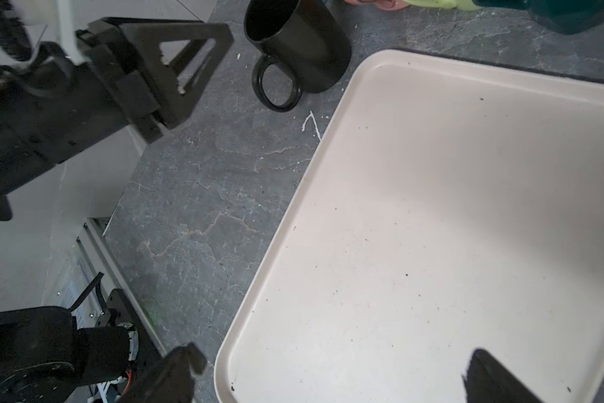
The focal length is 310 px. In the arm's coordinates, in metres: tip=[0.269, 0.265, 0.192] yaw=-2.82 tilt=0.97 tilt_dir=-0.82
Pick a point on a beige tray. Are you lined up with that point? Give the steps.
Beige tray: pixel (458, 218)
Spot straight below the gripper: (447, 335)
Error right in the image ≈ 0.020 m
Error up in the image ≈ 0.082 m
Image right, in the arm's axes = (cos(yaw), sin(yaw)) = (cos(-2.82), sin(-2.82)) = (-0.949, -0.316)
Image up, in the arm's axes = (-sin(yaw), cos(yaw)) = (0.316, -0.949)
Move = error right * image right + error up * image up = 0.020 * (-0.949, -0.316) + 0.082 * (0.316, -0.949) = (0.007, -0.084) m
Goal = tip + move = (0.269, 0.265) + (0.007, -0.084) = (0.276, 0.181) m
Distance to move = sqrt(0.007^2 + (-0.084)^2) = 0.084 m
Lined up (within 0.02 m)? 0.084 >= 0.02, so no
